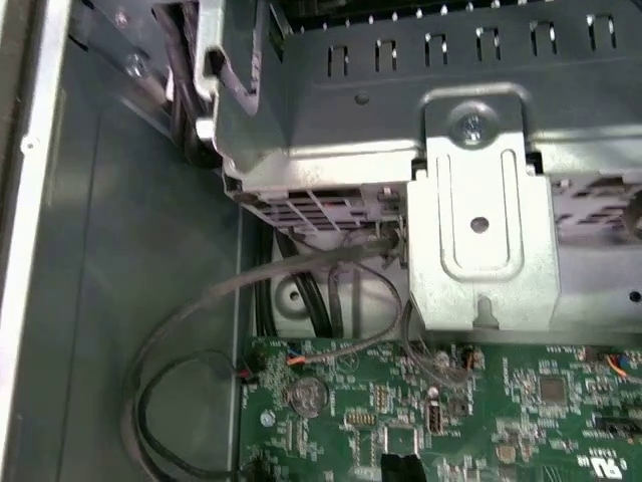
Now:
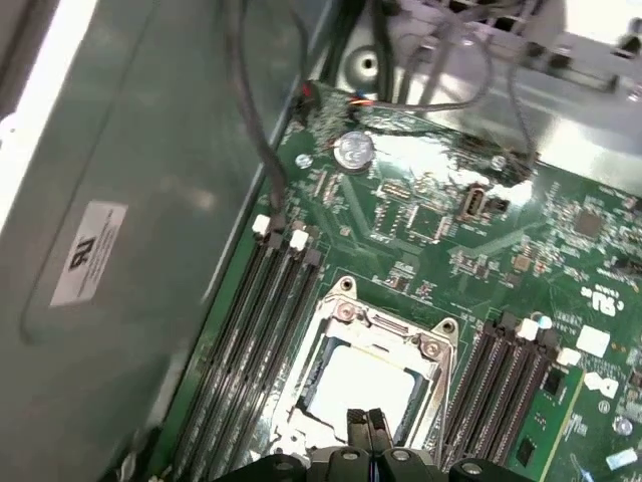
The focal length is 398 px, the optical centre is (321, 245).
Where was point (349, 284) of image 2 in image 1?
out of view
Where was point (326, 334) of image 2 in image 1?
out of view
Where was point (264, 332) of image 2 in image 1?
out of view
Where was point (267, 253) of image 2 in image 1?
out of view
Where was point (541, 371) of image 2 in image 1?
out of view
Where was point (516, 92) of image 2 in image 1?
hidden
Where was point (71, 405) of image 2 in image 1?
out of view
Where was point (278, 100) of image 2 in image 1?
[222, 385]
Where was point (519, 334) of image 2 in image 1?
out of view
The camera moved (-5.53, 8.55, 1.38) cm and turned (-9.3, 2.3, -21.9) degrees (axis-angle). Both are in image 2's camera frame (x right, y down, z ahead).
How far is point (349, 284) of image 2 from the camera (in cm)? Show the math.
Match in image 1: out of view, so can't triangulate
Estimated depth ~ 20.7 cm
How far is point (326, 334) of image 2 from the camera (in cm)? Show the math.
Match in image 1: out of view, so can't triangulate
Estimated depth ~ 19.9 cm
